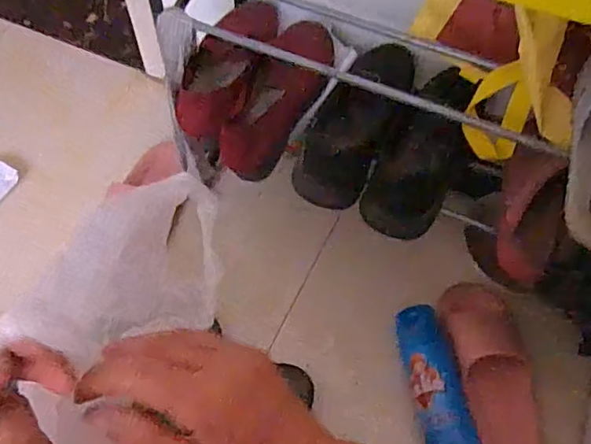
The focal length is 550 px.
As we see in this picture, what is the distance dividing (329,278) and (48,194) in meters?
0.515

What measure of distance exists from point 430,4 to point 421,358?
43.7 cm

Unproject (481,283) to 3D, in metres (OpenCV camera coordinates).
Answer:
(0.262, 0.087, 0.773)

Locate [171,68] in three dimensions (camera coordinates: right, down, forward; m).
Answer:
(-0.150, -0.186, 0.663)

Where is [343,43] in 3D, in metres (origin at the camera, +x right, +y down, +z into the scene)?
(0.068, -0.250, 0.769)

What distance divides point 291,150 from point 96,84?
49.9 centimetres

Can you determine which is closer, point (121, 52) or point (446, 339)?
point (446, 339)

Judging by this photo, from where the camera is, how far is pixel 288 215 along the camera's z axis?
80.2 cm

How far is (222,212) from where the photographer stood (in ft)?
2.571

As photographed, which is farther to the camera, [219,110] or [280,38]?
[280,38]

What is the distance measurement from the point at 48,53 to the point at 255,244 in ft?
1.900

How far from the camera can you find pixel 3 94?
975 millimetres

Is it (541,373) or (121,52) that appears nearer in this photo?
(541,373)

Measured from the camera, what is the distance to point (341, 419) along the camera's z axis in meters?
0.728

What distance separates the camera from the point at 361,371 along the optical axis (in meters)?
0.750

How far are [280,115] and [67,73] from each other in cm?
52.8

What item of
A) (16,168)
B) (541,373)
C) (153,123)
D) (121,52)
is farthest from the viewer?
(121,52)

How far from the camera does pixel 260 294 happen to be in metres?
0.788

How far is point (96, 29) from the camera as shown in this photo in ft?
3.829

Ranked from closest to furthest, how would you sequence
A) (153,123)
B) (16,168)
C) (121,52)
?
(16,168) → (153,123) → (121,52)

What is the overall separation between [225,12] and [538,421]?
0.707 meters

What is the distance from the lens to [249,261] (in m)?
0.790

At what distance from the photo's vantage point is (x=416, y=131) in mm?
657
